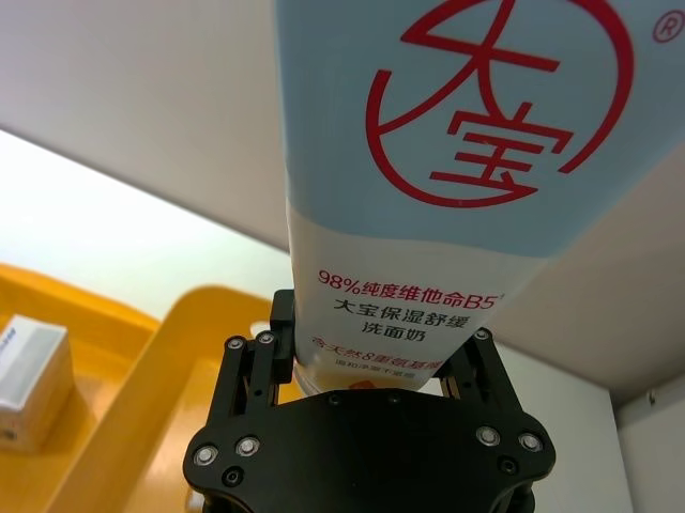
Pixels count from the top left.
depth of the surface at <101, 345> (cm) = 37.7
larger camera distance the surface at <208, 373> or the surface at <443, 294> = surface at <208, 373>
nearer to lens (the surface at <152, 236> / the surface at <130, 17>) = surface at <130, 17>
the surface at <507, 435> depth value (cm) = 11.0
the surface at <126, 173> distance from lens (cm) = 53.4
straight-line distance the surface at <152, 236> to the surface at <208, 373> (cm) = 18.9
